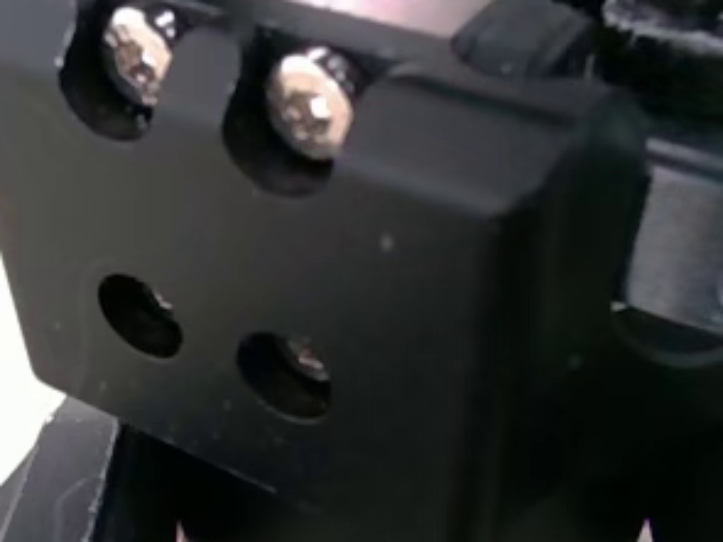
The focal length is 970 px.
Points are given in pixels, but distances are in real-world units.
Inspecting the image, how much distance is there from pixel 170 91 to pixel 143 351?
16 mm

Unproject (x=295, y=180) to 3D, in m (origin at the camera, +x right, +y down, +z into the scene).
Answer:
(-0.004, -0.005, 0.051)

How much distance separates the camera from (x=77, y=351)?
6.0 centimetres

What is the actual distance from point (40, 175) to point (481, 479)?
31mm

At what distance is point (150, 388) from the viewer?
2.31 inches

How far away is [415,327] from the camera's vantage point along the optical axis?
50 mm

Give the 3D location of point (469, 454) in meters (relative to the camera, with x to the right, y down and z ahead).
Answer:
(0.006, 0.010, 0.052)

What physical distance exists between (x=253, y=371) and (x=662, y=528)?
0.043 metres

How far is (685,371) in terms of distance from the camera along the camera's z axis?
0.061 metres

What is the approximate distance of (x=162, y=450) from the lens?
0.077 meters

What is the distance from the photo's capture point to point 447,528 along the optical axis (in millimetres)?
54

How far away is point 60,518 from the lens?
64 mm

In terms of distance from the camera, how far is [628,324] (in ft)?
0.186

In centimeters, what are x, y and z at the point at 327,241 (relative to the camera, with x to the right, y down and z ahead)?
(-0.2, -0.1, 5.0)

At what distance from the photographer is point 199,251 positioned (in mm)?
54

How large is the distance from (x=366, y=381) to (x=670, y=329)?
0.062 feet
